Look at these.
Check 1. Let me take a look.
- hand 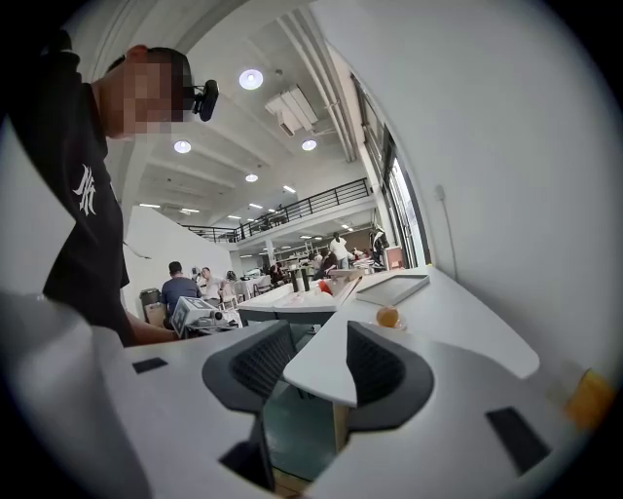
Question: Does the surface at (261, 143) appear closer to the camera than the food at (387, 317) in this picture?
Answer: No

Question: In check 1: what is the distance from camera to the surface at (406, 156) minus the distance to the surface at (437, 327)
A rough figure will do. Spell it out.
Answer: Seventy centimetres

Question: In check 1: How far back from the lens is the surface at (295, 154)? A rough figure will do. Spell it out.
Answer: Five hundred thirty-one centimetres

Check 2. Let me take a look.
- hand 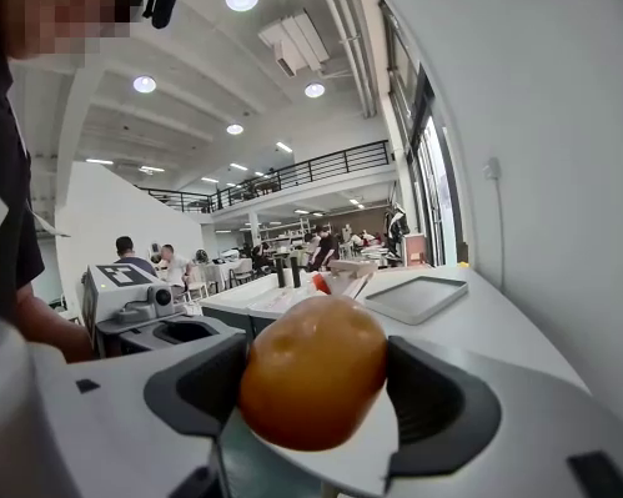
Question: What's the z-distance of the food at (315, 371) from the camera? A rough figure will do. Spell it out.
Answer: Six centimetres

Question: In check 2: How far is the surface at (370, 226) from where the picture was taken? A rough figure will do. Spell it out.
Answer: Six hundred thirteen centimetres

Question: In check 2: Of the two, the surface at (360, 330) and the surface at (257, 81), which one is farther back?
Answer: The surface at (257, 81)

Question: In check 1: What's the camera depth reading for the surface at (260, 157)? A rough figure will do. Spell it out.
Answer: Four hundred eighty-six centimetres

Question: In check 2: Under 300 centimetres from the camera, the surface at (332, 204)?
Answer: No

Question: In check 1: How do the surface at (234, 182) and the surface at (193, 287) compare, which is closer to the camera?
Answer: The surface at (193, 287)

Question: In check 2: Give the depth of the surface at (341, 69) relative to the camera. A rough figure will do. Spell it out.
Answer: Three hundred sixty-three centimetres

